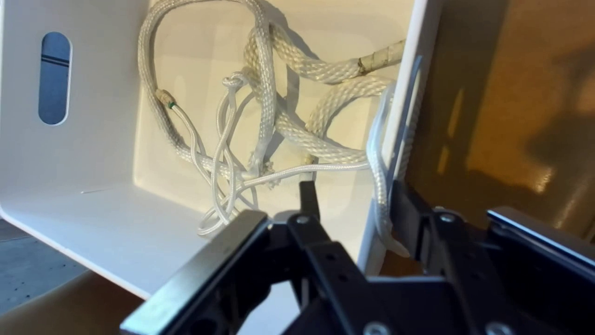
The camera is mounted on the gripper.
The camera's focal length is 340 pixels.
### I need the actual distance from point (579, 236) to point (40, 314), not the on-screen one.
18.4 in

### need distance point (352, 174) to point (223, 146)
5.9 in

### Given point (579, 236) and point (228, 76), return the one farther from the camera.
point (228, 76)

